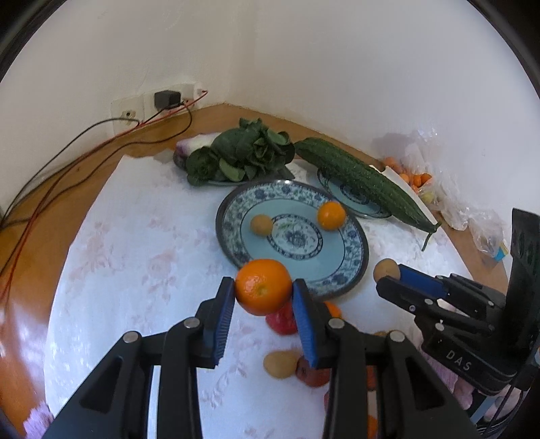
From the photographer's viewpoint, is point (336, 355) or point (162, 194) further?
point (162, 194)

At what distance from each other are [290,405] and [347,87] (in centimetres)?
64.0

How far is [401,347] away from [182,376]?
78 mm

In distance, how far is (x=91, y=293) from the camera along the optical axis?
0.465 ft

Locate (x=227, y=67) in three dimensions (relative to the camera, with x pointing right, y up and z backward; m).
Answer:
(-0.115, 0.555, -0.532)

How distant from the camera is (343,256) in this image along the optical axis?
22.2cm

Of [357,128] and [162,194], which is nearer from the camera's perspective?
[162,194]

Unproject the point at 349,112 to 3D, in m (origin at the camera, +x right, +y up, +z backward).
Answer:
(0.244, 0.328, -0.467)

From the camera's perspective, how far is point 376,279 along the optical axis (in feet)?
0.503

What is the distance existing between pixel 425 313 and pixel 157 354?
152 millimetres

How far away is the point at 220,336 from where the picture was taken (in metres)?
0.078

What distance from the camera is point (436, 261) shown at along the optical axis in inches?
9.79

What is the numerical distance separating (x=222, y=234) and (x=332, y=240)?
12.8cm

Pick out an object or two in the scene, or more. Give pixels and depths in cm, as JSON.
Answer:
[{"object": "big blue patterned plate", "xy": [351, 270], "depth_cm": 20.2}]

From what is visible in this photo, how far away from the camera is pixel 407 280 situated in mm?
146

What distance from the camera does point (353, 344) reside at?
0.207ft

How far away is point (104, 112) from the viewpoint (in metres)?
0.299

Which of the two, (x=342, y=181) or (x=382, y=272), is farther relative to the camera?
(x=342, y=181)
